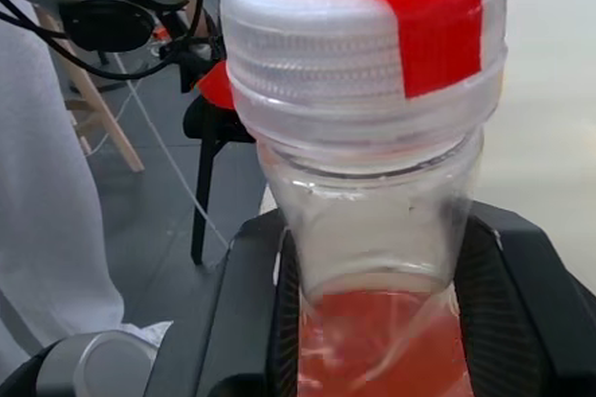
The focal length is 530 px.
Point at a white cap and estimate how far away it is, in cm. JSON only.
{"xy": [315, 69], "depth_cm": 5.9}
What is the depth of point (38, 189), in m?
0.837
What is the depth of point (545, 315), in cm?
6.2
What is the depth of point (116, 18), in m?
0.363
